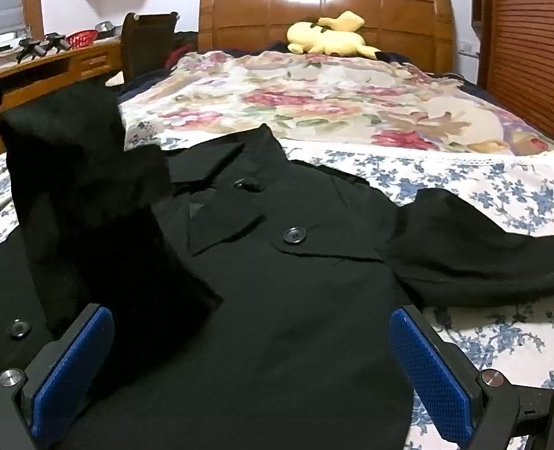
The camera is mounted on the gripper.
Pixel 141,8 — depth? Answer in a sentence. The depth of pixel 141,8 is 154.8 centimeters.
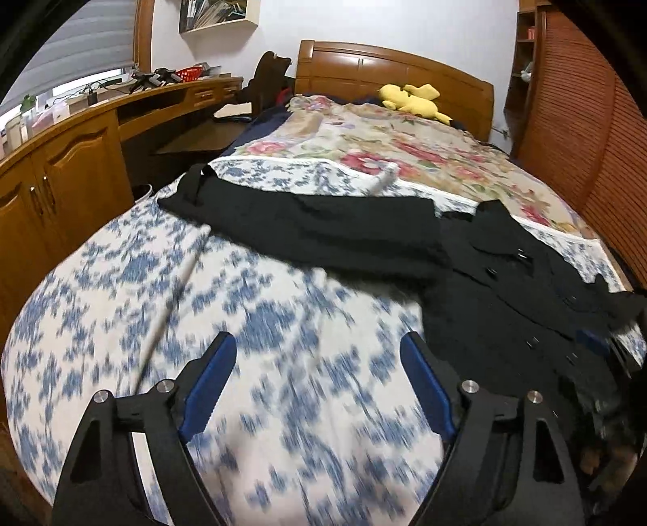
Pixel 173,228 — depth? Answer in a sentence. The depth of pixel 173,228 is 31.5 centimeters.
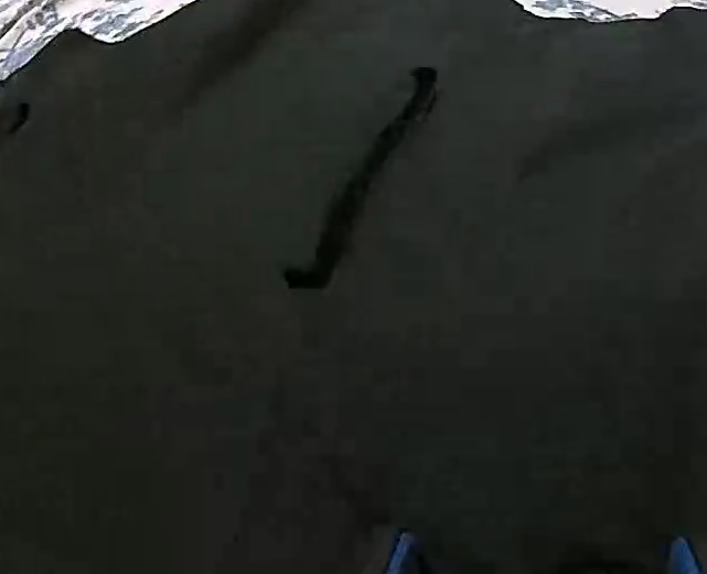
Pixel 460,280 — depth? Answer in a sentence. The depth of pixel 460,280 is 18.8 centimeters.
